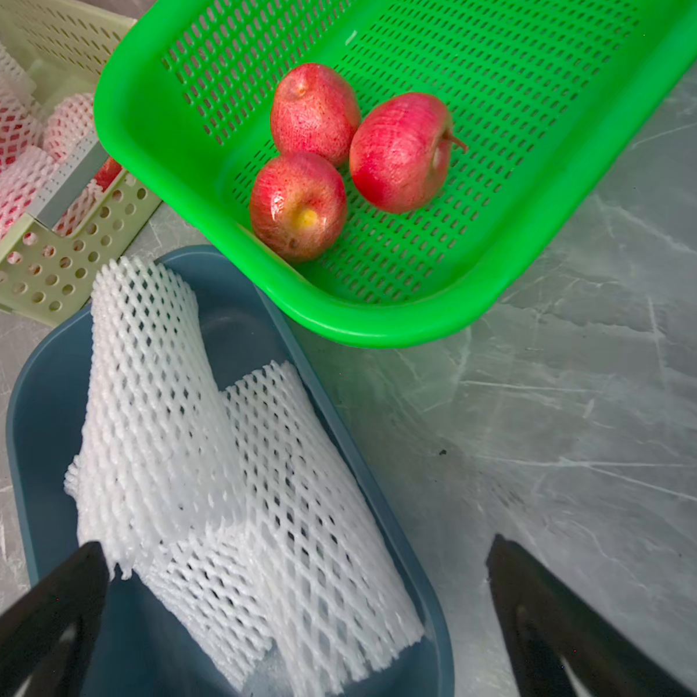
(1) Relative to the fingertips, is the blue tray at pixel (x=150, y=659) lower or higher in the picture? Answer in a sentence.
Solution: In the picture, the blue tray at pixel (x=150, y=659) appears lower than the fingertips.
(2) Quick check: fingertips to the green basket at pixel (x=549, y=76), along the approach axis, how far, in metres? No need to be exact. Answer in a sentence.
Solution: The remaining forward travel before the fingers are even with the green basket at pixel (x=549, y=76) is 0.26 m.
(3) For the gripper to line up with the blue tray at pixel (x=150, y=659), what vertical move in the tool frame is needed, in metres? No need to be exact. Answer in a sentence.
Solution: The up/down offset of the blue tray at pixel (x=150, y=659) from the tool axis, in the gripper frame, is 0.15 m down.
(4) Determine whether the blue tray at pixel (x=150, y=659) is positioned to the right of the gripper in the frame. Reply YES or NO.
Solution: NO
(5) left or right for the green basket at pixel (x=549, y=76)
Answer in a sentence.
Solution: The side of the gripper that the green basket at pixel (x=549, y=76) is on is the right.
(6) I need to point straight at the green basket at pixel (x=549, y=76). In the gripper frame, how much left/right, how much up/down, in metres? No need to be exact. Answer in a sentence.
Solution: Aligning the claw with the green basket at pixel (x=549, y=76) in the tool frame takes 0.17 m right and 0.12 m up.
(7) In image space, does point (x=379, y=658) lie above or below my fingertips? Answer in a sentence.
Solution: In the camera image, point (x=379, y=658) is below the fingertips.
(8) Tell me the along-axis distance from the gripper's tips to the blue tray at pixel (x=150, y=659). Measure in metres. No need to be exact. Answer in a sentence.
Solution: Moving straight along its axis, the tool tip reaches the level of the blue tray at pixel (x=150, y=659) after 0.06 m.
